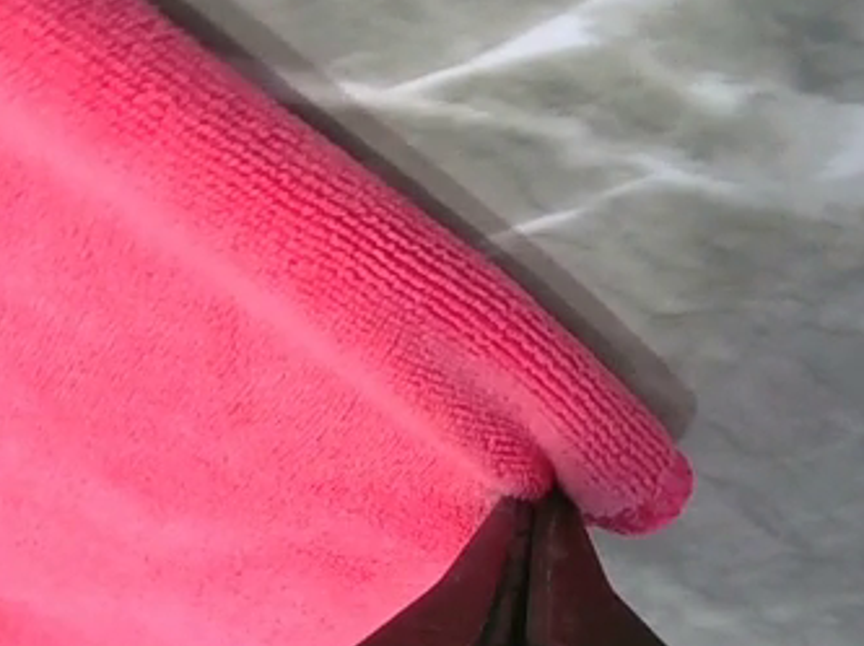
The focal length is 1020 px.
Tell me the sideways distance I'd have to cover to line up with the red towel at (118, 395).
(1) 59 mm to the right
(2) 59 mm to the left
Answer:
2
I'd like the distance from the camera to the red towel.
(1) 505 mm
(2) 947 mm
(3) 144 mm
(4) 269 mm
Answer:
3
